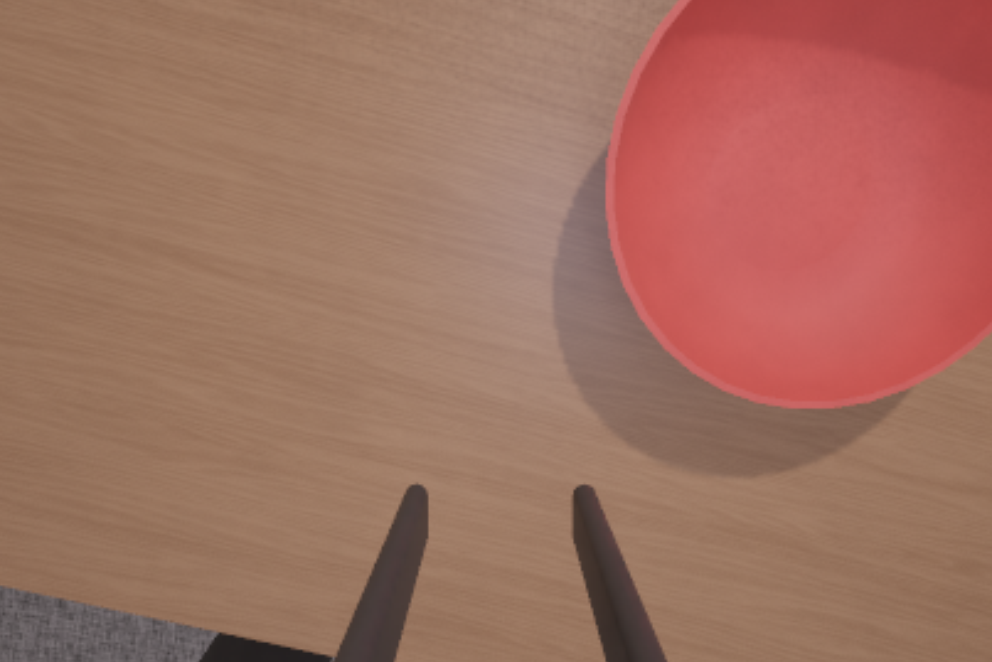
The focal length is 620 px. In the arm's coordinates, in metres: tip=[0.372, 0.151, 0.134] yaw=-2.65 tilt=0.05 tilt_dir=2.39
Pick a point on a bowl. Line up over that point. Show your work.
Bowl: pixel (845, 161)
Where the gripper would land: (494, 380)
Error right in the picture ≈ 0.148 m
Error up in the picture ≈ 0.094 m
Picture right, in the arm's axes = (cos(yaw), sin(yaw)) = (cos(-2.65), sin(-2.65)) = (-0.882, -0.472)
Picture up, in the arm's axes = (-sin(yaw), cos(yaw)) = (0.472, -0.882)
Move = error right · picture right + error up · picture up = 0.148 · (-0.882, -0.472) + 0.094 · (0.472, -0.882) = (-0.086, -0.153) m
Goal = tip + move = (0.372, 0.151) + (-0.086, -0.153) = (0.286, -0.002) m
Length of the move = √((-0.086)² + (-0.153)²) = 0.176 m
Already lined up (within 0.02 m)? 0.176 ≥ 0.02, so no
